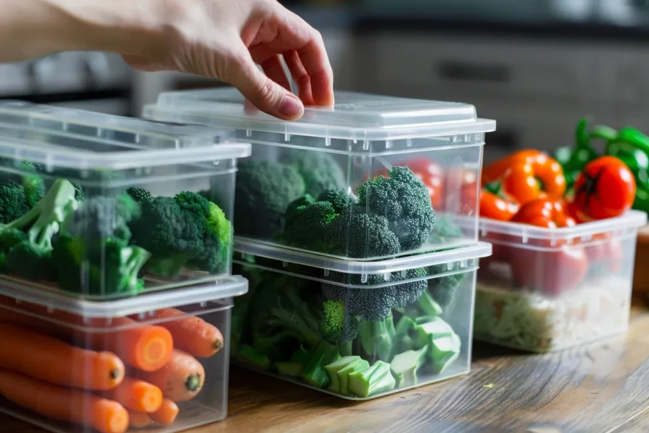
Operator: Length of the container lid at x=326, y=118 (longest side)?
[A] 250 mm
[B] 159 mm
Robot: [A]
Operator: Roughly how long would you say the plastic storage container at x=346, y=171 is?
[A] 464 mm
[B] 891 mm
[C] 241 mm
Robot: [C]
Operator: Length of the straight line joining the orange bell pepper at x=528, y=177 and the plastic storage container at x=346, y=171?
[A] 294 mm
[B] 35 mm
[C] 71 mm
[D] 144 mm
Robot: [A]
